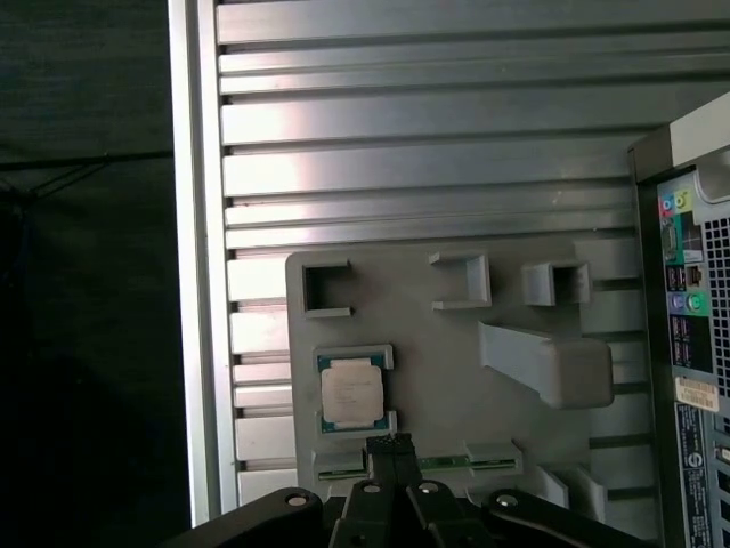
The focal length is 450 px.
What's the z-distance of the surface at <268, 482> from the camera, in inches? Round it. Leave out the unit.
13

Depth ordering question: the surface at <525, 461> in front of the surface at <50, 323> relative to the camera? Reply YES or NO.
YES.

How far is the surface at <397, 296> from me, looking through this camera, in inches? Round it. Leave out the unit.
13

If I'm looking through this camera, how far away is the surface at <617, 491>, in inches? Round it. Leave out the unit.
13

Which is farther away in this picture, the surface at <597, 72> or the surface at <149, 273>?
surface at <149, 273>

